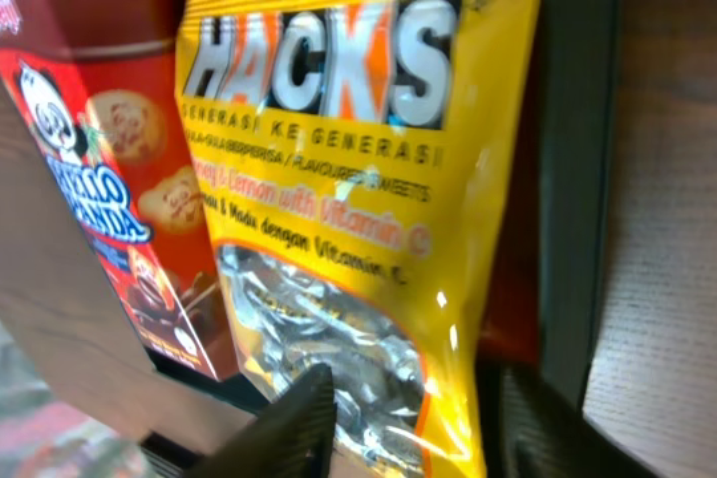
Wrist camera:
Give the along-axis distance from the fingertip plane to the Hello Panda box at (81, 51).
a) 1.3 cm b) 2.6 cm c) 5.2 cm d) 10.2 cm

c

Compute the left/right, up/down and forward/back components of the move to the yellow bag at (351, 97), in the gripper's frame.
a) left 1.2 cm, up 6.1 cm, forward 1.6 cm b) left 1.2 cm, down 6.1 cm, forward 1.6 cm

a

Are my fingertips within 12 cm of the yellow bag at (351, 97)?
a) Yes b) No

a

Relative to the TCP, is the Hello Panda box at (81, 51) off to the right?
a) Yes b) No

b

